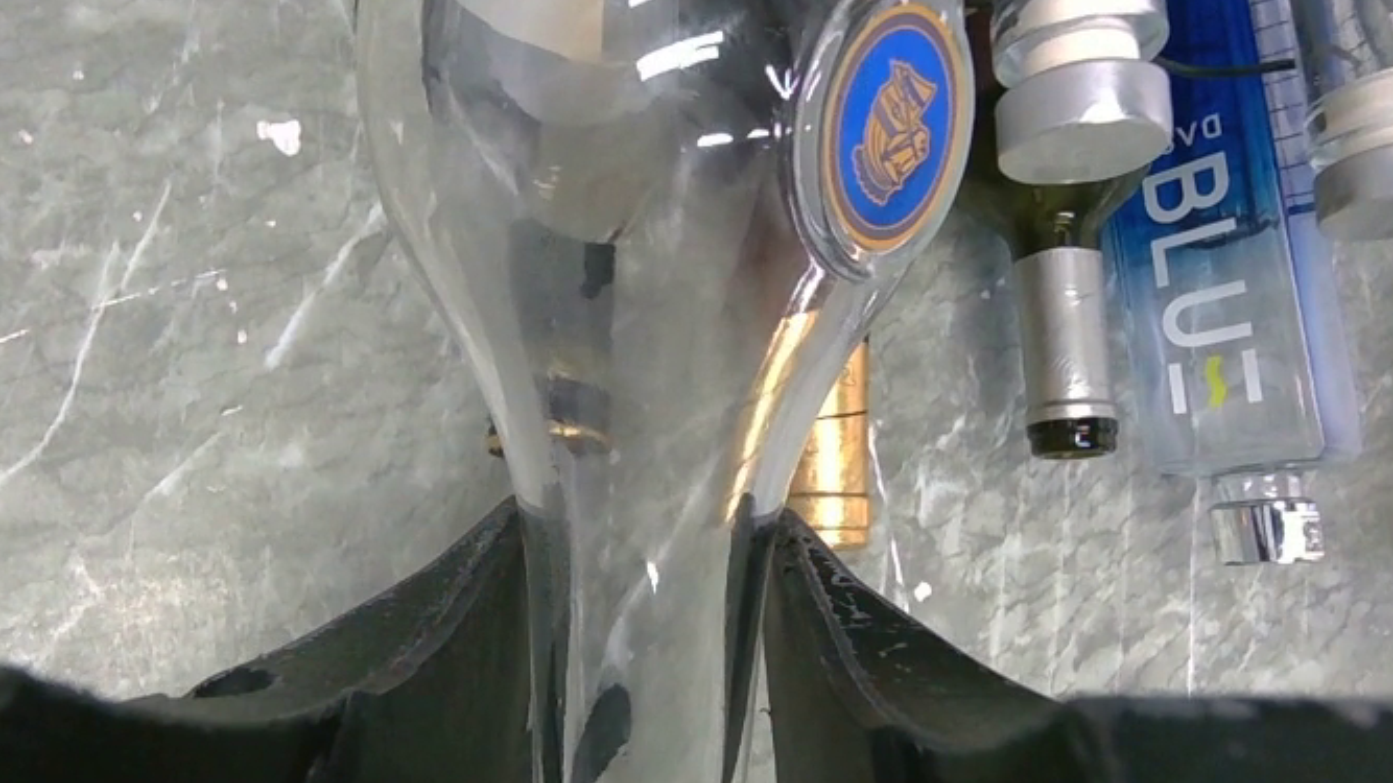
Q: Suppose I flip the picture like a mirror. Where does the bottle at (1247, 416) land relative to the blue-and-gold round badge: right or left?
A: left
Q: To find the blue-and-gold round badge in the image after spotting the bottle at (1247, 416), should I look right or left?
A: left
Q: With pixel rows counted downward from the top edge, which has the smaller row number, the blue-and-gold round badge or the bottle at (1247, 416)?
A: the blue-and-gold round badge
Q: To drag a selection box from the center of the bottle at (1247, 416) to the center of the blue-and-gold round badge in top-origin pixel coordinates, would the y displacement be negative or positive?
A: negative
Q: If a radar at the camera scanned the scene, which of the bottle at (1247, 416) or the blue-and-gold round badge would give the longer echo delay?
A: the bottle
